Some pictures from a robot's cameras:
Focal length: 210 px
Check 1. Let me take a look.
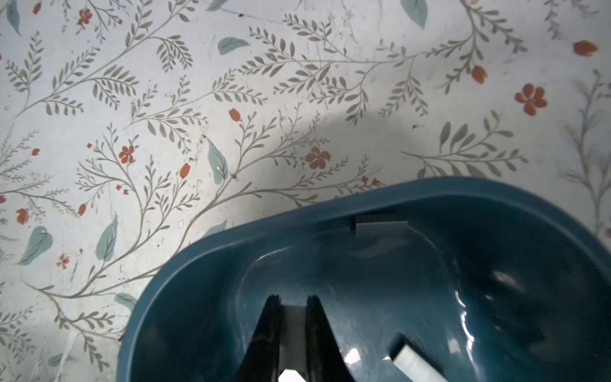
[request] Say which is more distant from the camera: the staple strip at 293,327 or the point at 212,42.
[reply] point at 212,42
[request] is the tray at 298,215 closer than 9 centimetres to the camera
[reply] Yes
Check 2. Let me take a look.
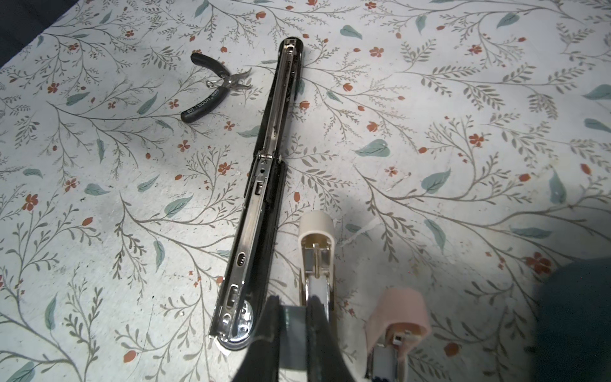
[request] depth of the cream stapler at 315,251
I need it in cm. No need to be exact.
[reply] 13
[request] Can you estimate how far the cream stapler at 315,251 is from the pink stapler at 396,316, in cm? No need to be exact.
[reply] 5
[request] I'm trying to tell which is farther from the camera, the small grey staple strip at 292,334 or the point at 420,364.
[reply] point at 420,364
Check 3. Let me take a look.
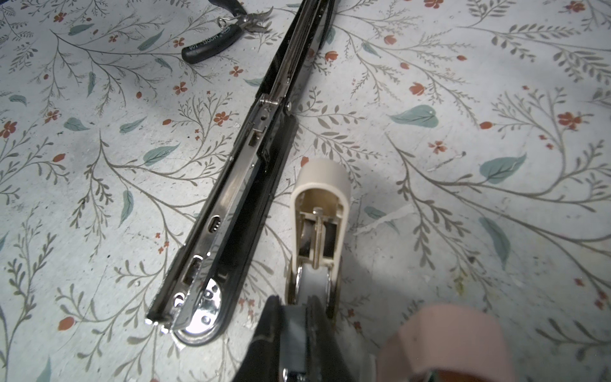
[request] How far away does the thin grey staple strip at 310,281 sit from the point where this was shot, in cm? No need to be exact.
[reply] 11
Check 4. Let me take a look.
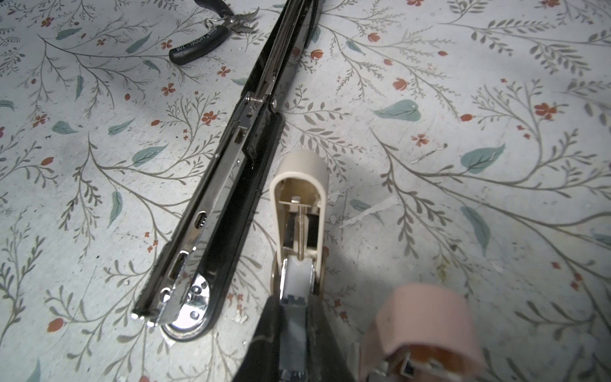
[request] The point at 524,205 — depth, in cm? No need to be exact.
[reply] 13
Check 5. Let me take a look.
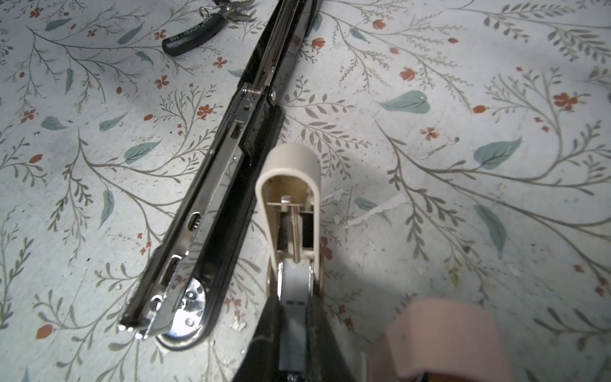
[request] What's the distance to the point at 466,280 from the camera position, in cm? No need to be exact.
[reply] 11
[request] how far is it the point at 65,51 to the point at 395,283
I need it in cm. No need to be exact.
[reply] 37
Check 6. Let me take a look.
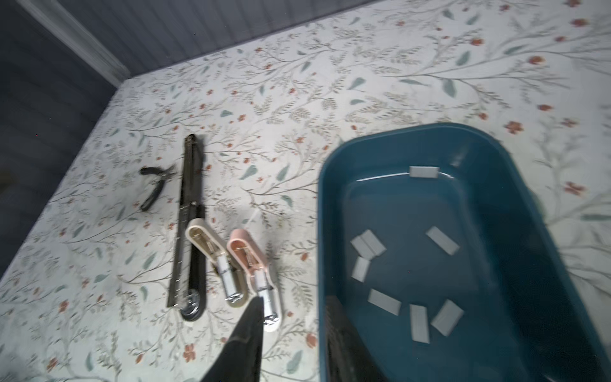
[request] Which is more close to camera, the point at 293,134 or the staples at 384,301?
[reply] staples at 384,301
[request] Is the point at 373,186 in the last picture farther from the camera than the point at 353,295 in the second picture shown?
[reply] Yes
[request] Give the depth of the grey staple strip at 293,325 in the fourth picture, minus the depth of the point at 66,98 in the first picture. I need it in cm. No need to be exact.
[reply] -9
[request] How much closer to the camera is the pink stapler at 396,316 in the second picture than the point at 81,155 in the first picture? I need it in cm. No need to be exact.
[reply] 6
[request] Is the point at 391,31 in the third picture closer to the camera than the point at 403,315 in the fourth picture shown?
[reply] No
